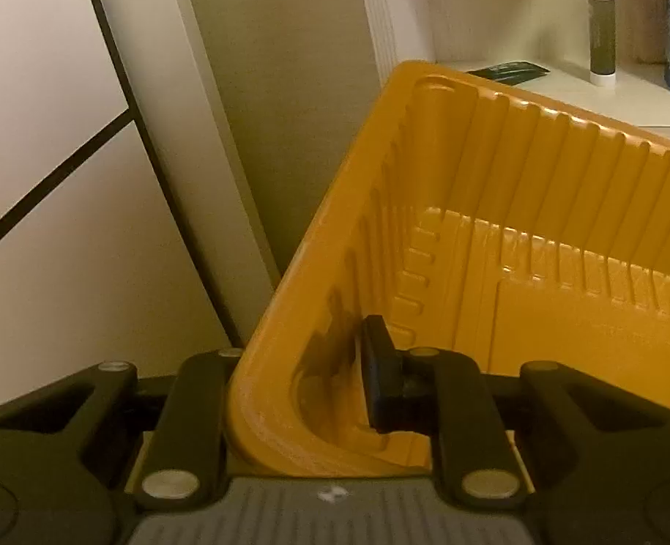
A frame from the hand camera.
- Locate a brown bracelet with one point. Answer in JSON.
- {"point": null}
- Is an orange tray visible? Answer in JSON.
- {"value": true}
